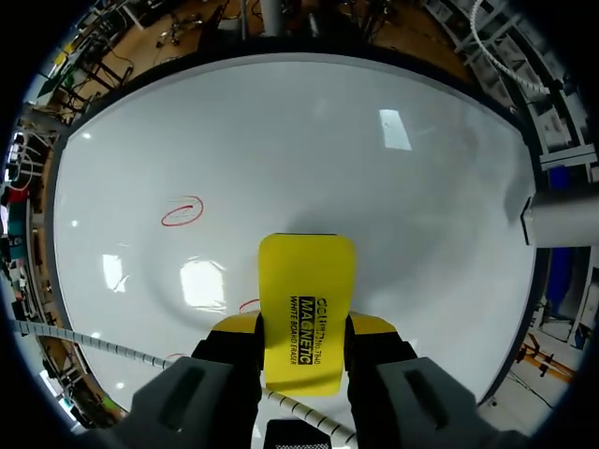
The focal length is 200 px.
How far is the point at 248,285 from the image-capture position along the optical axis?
0.142 metres

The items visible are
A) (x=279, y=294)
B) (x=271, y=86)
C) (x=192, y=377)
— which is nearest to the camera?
(x=192, y=377)

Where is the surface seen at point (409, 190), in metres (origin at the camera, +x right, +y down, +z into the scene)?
(0.086, -0.032, 0.144)

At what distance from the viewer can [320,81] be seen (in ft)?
0.458

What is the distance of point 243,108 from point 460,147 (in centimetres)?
21.5

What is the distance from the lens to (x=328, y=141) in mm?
141

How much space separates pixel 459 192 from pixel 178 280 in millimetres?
269

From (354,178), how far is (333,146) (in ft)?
0.096

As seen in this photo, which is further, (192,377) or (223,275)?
(223,275)

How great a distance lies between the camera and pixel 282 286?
0.090 m

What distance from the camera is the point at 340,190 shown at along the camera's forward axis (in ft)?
0.466

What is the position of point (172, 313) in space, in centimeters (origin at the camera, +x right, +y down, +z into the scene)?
(-12.1, 7.8, 14.0)

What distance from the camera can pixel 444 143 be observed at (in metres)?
0.144

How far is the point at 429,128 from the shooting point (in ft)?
0.470

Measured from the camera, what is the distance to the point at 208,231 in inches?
5.50

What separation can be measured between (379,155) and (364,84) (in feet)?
0.246

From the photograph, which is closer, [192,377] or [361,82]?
[192,377]

